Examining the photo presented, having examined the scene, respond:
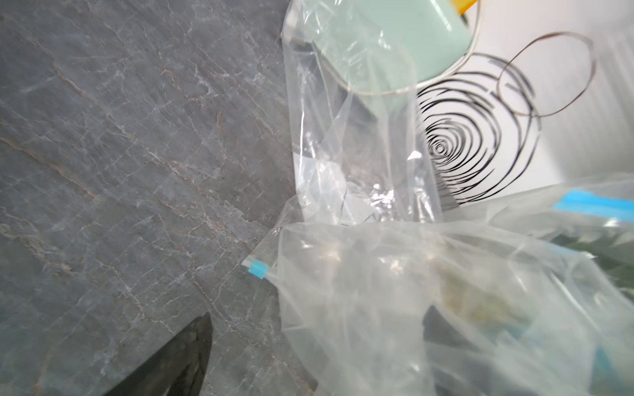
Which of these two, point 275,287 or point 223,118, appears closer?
point 275,287

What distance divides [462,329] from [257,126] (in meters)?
0.330

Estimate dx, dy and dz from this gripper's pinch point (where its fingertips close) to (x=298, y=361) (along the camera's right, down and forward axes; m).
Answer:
(-0.015, 0.086, 0.104)

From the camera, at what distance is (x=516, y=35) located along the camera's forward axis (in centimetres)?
37.1

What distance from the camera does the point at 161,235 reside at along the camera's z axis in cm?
16.8

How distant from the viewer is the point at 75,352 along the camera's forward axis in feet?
0.418

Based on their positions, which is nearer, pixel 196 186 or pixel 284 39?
pixel 196 186

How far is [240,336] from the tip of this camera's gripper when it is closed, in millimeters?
116

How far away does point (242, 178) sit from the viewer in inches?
8.70

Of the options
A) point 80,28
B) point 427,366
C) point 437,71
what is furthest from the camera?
point 437,71

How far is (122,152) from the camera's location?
0.169 meters

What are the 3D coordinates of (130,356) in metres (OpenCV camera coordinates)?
(-0.117, 0.093, 0.140)

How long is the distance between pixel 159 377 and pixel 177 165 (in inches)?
6.43

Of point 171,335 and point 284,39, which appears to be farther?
point 284,39

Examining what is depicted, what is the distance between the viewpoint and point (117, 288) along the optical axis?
0.146 meters

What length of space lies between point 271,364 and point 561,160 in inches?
23.09

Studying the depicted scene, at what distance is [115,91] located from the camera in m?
0.179

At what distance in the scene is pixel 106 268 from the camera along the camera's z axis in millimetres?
146

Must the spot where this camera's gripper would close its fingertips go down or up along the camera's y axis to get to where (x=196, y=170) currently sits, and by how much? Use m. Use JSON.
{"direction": "up", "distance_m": 0.075}

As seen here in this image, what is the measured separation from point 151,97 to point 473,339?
41.5cm

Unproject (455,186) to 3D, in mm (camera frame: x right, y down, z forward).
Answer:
(347, -30, 546)

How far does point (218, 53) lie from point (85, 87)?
0.127m

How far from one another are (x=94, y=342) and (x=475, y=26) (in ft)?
1.535

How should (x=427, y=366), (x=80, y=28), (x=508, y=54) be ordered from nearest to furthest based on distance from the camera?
(x=80, y=28)
(x=427, y=366)
(x=508, y=54)

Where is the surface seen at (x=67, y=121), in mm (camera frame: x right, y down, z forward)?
(-175, -52, 156)

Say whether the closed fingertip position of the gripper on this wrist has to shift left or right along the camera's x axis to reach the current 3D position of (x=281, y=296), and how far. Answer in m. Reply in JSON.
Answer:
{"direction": "left", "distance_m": 0.031}

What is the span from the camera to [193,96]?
0.711 ft
